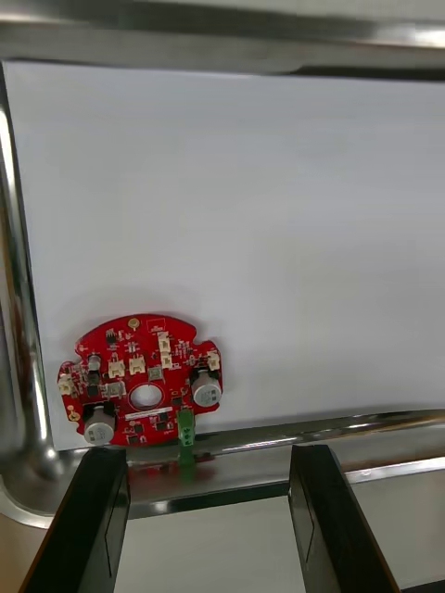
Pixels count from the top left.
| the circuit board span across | 3.6 inches |
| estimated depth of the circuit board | 8.4 inches |
